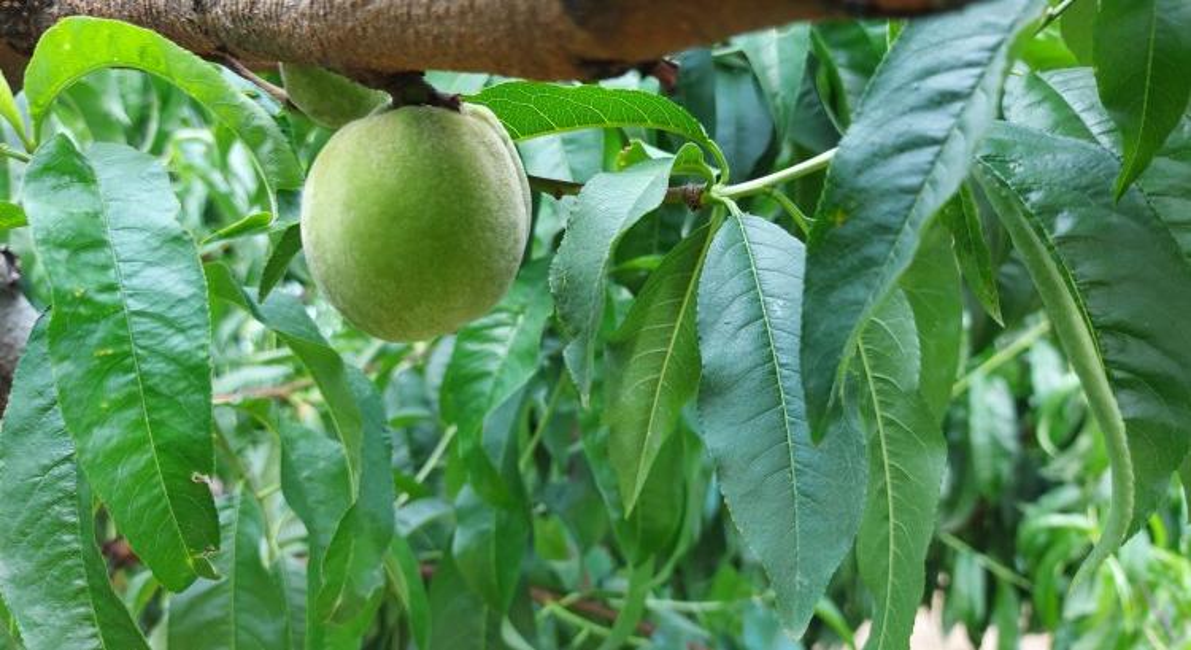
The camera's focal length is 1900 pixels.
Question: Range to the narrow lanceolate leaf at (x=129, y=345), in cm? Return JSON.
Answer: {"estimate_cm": 37.4}

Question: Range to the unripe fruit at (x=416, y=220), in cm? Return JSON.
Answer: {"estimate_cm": 40.1}

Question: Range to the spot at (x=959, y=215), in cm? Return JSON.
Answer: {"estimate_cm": 42.0}

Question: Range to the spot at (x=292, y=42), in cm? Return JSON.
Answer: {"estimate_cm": 38.0}

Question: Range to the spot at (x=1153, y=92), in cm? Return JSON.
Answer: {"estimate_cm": 39.6}

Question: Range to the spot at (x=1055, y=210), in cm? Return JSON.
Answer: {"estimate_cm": 39.7}

